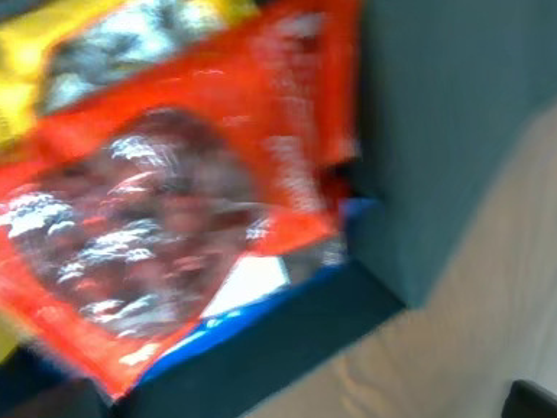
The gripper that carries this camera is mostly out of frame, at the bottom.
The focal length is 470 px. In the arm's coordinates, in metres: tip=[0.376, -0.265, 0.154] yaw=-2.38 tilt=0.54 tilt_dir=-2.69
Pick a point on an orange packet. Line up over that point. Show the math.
Orange packet: pixel (162, 224)
Going straight down, the gripper lands at: (176, 222)
Gap right in the picture: about -0.004 m
Gap up in the picture: about 0.001 m
Picture right, in the arm's axes = (cos(yaw), sin(yaw)) = (cos(-2.38), sin(-2.38)) = (-0.724, -0.690)
Picture up, in the arm's axes = (-sin(yaw), cos(yaw)) = (0.690, -0.724)
Move = gap right * picture right + gap up * picture up = -0.004 * (-0.724, -0.690) + 0.001 * (0.690, -0.724) = (0.004, 0.002) m
Goal = tip + move = (0.376, -0.265) + (0.004, 0.002) = (0.380, -0.263) m
Length of the move = sqrt(0.004^2 + 0.002^2) = 0.004 m
Lined up before moving (within 0.02 m)? 0.004 < 0.02, so yes
